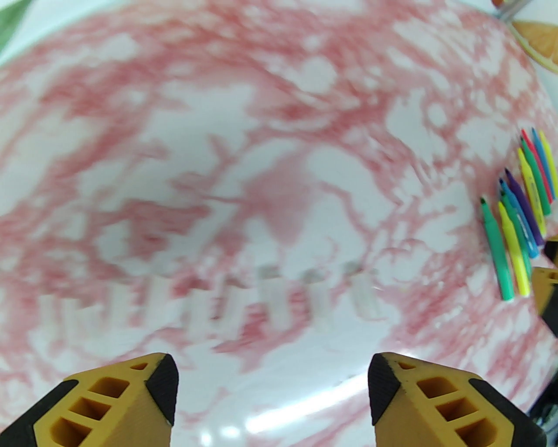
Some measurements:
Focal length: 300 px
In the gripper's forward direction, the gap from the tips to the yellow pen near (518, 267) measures 11.2 centimetres.
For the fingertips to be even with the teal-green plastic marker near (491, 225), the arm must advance 13.9 centimetres.
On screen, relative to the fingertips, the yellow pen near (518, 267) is higher.
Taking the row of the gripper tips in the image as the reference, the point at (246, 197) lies above it.
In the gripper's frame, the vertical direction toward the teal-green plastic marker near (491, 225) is down.
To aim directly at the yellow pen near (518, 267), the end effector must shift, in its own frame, down.
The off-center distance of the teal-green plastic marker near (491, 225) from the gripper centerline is 23.5 centimetres to the right.
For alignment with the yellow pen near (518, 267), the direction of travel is right.
